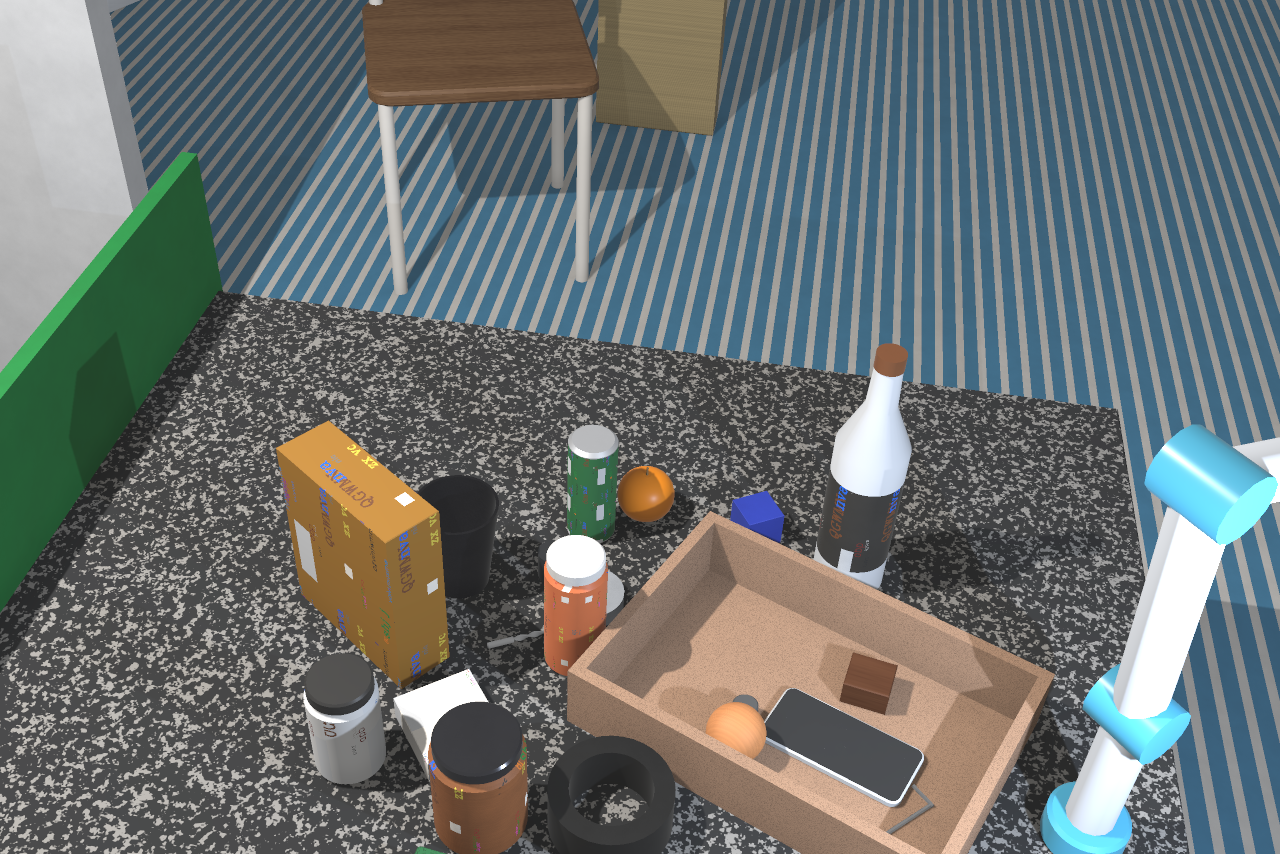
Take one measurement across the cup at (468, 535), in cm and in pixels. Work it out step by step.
Actual span: about 12.2 cm
Edges: (452, 475), (483, 588)
Span in the image = sqrt((483 - 452)^2 + (588 - 475)^2) = 117 px
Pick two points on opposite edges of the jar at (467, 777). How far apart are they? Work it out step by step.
Actual span: about 8.0 cm
Edges: (430, 778), (526, 776)
Span in the image = sqrt((526 - 430)^2 + (778 - 776)^2) = 96 px
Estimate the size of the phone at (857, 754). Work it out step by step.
Actual span: about 14.6 cm
Edges: (771, 711), (911, 782)
Span in the image = sqrt((911 - 771)^2 + (782 - 711)^2) = 157 px
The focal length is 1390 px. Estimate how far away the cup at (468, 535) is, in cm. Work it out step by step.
Distance from the camera = focal length * actual span / span in the image = 1390 * 12.2 / 117 = 144.9 cm
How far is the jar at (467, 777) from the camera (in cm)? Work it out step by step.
Distance from the camera = focal length * actual span / span in the image = 1390 * 8.0 / 96 = 115.8 cm
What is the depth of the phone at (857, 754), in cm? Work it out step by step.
Distance from the camera = focal length * actual span / span in the image = 1390 * 14.6 / 157 = 129.3 cm
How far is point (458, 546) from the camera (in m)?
1.38
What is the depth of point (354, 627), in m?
1.38
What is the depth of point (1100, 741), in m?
1.17
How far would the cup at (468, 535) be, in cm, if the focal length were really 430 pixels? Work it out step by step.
Distance from the camera = focal length * actual span / span in the image = 430 * 12.2 / 117 = 44.8 cm
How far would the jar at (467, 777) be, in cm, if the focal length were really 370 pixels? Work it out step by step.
Distance from the camera = focal length * actual span / span in the image = 370 * 8.0 / 96 = 30.8 cm
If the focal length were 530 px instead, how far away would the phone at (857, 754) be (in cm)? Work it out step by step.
Distance from the camera = focal length * actual span / span in the image = 530 * 14.6 / 157 = 49.3 cm
